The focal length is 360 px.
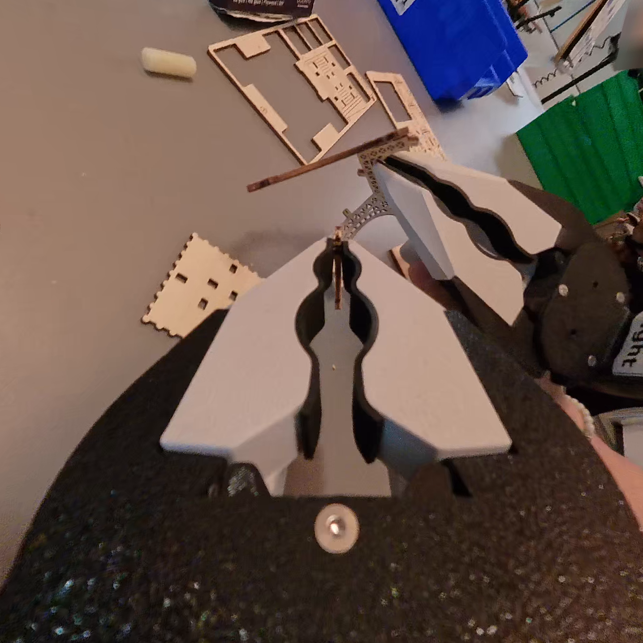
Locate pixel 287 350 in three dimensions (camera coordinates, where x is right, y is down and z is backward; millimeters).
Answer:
(-7, 6, -86)

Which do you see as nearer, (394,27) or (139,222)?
(139,222)

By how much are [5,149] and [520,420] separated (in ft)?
0.579

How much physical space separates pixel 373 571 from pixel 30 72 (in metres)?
0.195

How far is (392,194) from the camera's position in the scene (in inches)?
6.36

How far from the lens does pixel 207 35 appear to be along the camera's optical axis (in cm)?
20.3

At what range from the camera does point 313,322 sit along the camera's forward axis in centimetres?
10.4

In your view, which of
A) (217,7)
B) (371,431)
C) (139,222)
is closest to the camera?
(371,431)

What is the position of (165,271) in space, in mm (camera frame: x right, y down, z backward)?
(-64, -22, -152)

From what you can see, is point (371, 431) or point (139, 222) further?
point (139, 222)

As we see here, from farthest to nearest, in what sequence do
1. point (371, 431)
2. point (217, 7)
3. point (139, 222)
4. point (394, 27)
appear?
point (394, 27) → point (217, 7) → point (139, 222) → point (371, 431)

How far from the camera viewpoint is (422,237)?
16.3 cm

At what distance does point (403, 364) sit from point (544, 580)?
0.042 m

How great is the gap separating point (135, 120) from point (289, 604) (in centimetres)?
18.7

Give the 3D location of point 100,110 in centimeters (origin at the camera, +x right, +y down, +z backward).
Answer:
(-9.4, -9.2, -15.0)

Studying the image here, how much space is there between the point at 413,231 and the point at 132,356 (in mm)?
128

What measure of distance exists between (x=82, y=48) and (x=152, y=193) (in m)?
0.071

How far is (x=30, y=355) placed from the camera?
11.8cm

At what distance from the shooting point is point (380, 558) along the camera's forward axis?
5.1cm

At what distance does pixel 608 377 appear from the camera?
0.614 feet

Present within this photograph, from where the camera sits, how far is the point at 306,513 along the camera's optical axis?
0.182 feet

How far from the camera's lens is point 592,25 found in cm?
79.2
